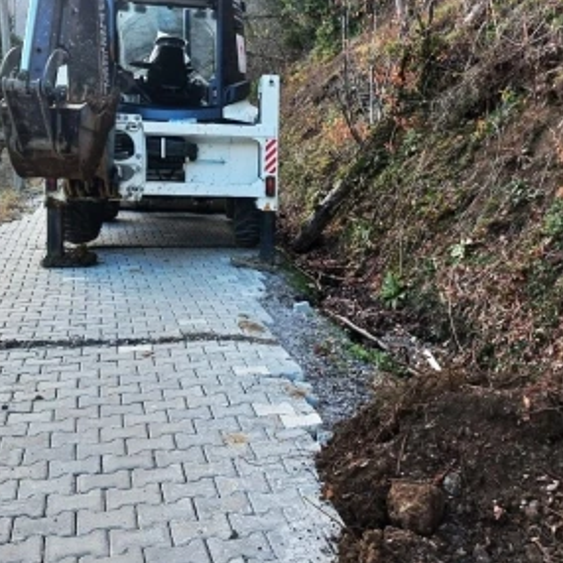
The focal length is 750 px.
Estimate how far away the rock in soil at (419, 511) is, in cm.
296.7
